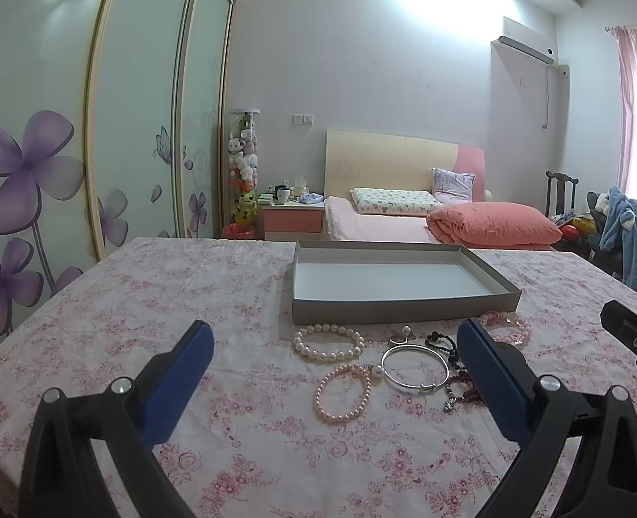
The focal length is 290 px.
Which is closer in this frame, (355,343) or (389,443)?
(389,443)

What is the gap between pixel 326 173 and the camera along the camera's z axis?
90.93 inches

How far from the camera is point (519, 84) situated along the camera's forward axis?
206.0 centimetres

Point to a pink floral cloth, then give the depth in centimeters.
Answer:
(99,312), 31.9 centimeters

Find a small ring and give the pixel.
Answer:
(398, 338)

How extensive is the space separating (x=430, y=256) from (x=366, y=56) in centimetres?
224.5

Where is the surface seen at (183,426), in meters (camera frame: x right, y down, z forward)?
(-0.112, 0.139, 0.194)

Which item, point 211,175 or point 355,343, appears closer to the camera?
point 355,343

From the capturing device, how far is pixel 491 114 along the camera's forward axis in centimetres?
219.5

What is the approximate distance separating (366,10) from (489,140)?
1666 millimetres

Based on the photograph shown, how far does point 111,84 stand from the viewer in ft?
2.463

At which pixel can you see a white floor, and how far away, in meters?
(398, 282), 0.453 meters

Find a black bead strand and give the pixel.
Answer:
(440, 342)

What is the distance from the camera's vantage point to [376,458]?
7.12 inches

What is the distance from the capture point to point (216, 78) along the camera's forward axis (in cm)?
185.5

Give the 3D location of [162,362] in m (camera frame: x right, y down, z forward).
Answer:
(-0.050, 0.033, 0.080)

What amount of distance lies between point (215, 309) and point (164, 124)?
137.1cm

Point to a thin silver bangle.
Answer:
[414, 367]

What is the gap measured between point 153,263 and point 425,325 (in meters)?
0.465

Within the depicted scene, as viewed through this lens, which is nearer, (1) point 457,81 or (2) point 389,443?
(2) point 389,443

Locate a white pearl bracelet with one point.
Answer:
(329, 342)

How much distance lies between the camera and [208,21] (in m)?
1.428

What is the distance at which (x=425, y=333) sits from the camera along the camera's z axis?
331 millimetres
